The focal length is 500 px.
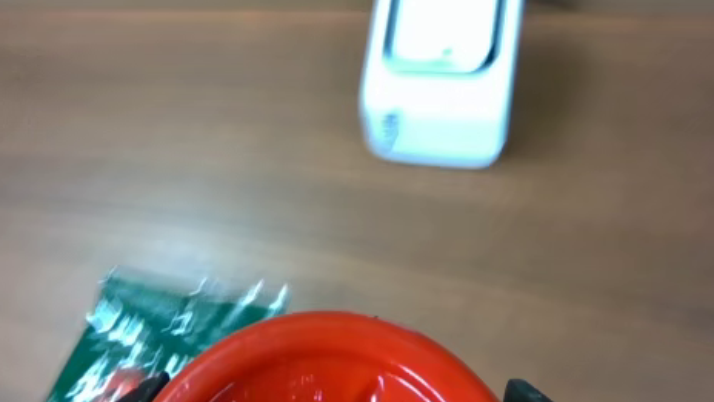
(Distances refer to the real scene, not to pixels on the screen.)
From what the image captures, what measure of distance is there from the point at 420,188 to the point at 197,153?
189mm

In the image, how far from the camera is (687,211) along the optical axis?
305 millimetres

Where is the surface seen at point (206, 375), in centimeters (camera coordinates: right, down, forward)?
(-2.4, 2.8, 7.9)

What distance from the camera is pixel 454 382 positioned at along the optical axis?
7.6cm

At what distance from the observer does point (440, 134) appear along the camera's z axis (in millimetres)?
330

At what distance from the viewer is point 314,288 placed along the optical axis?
1.078 ft

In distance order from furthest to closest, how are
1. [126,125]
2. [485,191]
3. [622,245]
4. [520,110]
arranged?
1. [126,125]
2. [520,110]
3. [485,191]
4. [622,245]

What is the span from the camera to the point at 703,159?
1.049 ft

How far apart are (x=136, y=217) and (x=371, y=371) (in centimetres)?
35.6

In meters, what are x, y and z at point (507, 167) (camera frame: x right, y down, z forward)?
(0.102, -0.023, 0.345)

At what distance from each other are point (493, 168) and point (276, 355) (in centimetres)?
28.8

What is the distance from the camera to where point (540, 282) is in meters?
0.30

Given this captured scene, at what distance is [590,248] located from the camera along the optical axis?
305mm

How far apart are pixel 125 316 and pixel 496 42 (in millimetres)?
286

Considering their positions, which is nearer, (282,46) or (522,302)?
(522,302)

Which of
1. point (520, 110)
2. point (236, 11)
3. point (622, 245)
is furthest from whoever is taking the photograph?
point (236, 11)

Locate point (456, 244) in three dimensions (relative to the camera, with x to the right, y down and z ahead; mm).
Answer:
(64, 28, 325)

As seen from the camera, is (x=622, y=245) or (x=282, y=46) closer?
(x=622, y=245)

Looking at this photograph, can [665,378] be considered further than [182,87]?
No

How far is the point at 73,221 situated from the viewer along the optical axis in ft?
1.32

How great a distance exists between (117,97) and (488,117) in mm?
350

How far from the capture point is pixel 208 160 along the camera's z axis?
15.93 inches

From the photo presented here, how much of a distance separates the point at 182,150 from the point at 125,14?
0.727ft
